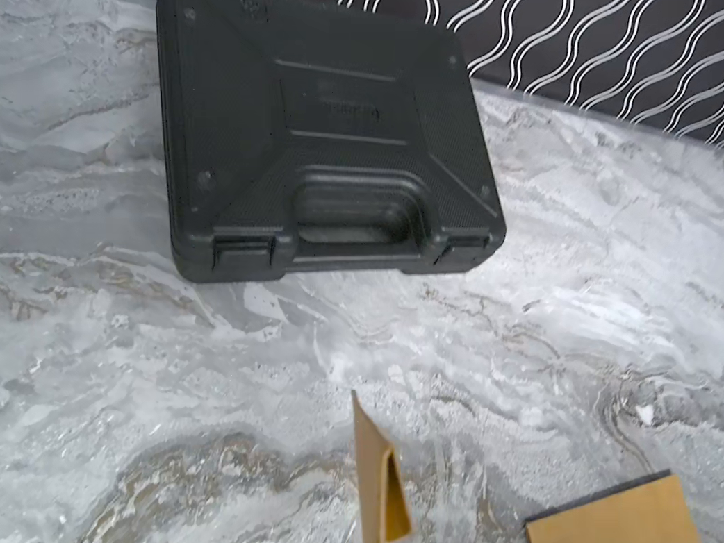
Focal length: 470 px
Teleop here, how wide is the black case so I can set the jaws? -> 224 millimetres
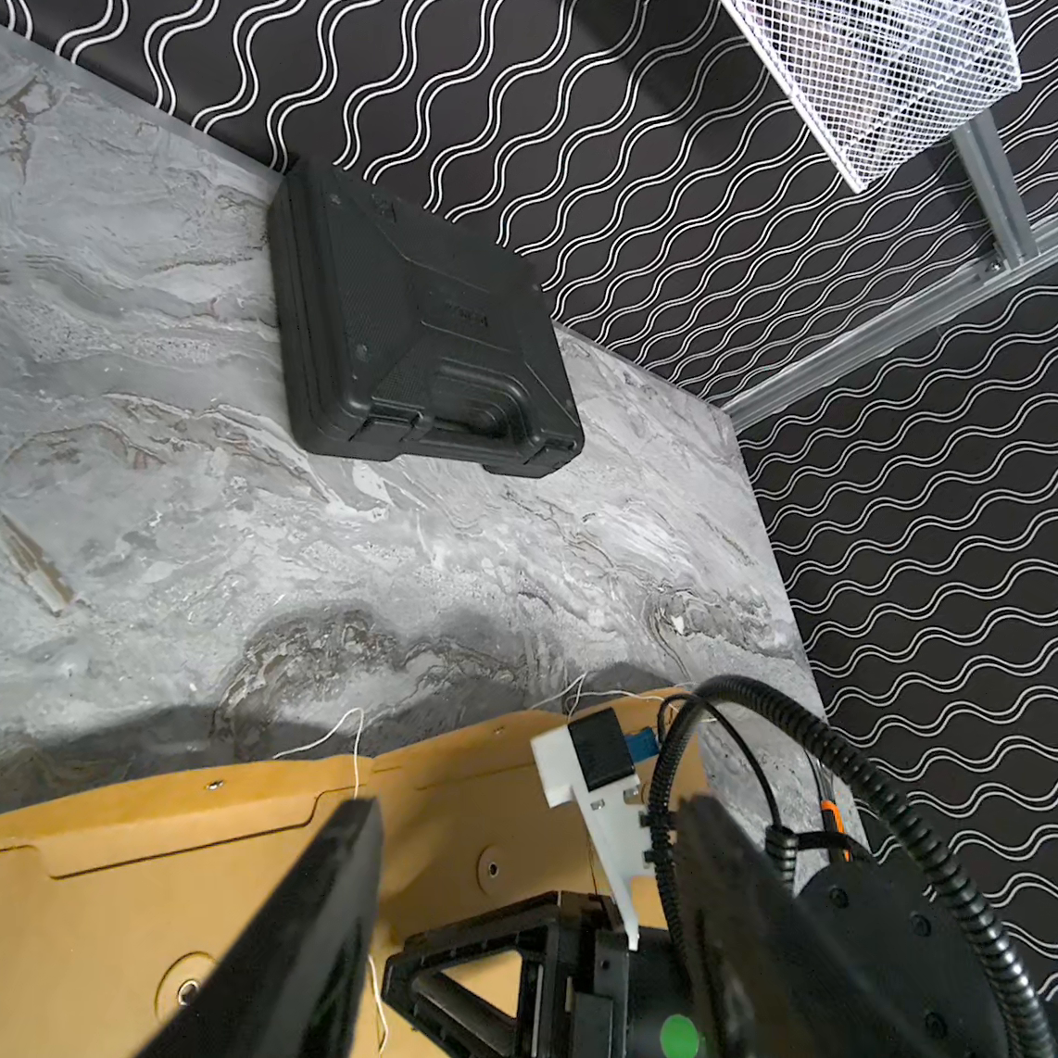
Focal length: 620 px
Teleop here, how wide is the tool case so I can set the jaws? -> 221 millimetres
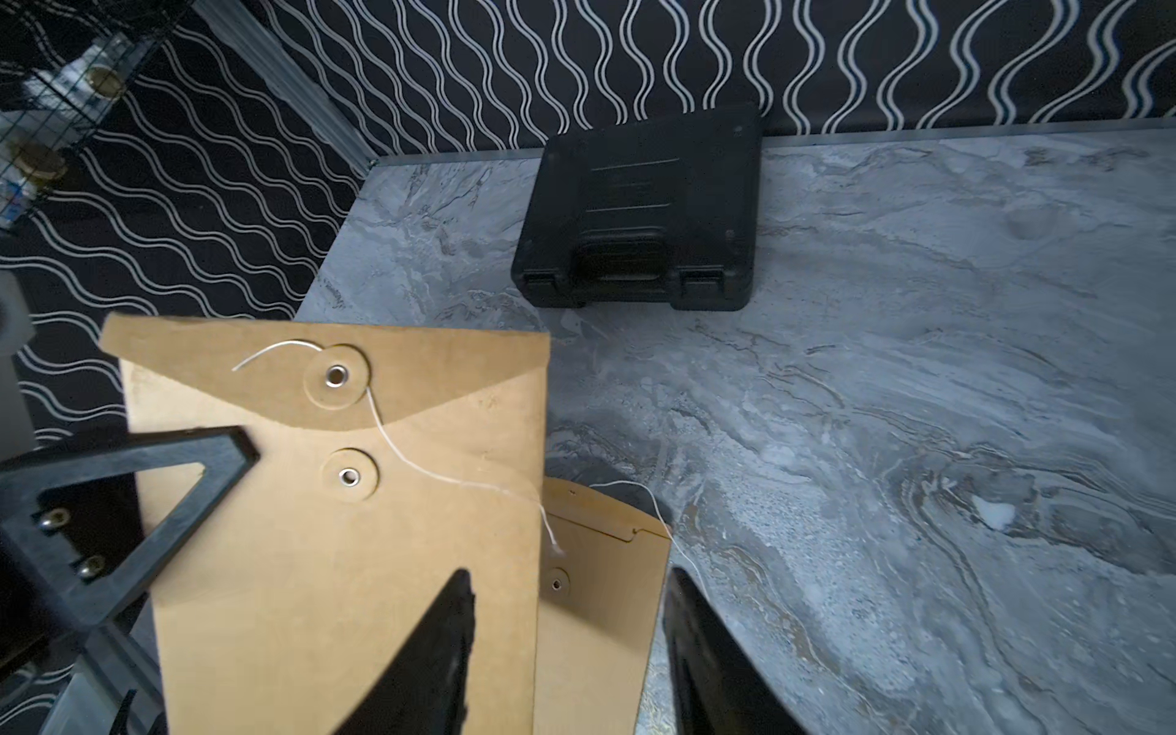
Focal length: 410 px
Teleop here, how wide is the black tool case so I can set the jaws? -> 232 millimetres
